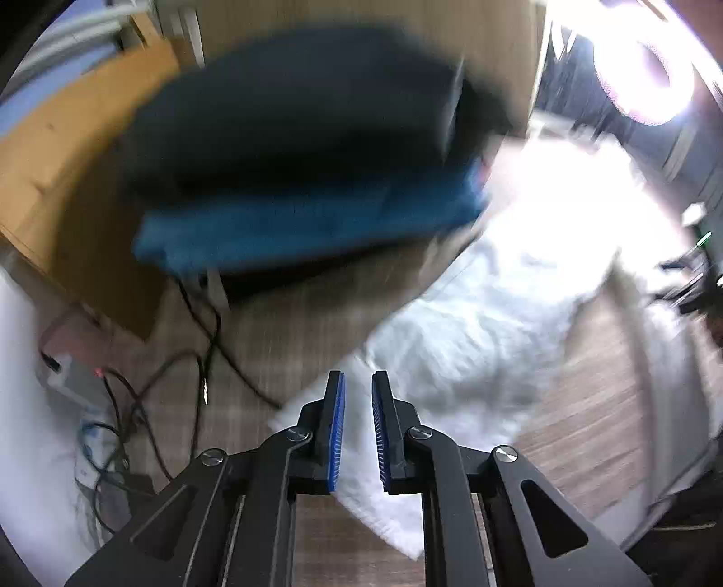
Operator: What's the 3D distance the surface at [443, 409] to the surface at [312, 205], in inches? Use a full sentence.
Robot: The actual distance between the surface at [443, 409] and the surface at [312, 205] is close to 6.1 in.
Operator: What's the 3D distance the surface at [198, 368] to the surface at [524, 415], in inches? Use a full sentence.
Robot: The actual distance between the surface at [198, 368] and the surface at [524, 415] is close to 10.4 in.
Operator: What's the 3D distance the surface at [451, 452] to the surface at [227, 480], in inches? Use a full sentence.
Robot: The actual distance between the surface at [451, 452] and the surface at [227, 480] is close to 2.5 in.
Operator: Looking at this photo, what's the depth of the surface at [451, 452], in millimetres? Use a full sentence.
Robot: Along the camera's viewing axis, the surface at [451, 452] is 67 mm out.
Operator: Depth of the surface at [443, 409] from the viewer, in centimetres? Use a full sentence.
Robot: Seen from the camera, the surface at [443, 409] lies at a depth of 17.9 cm.
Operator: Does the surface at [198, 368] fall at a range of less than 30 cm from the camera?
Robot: yes
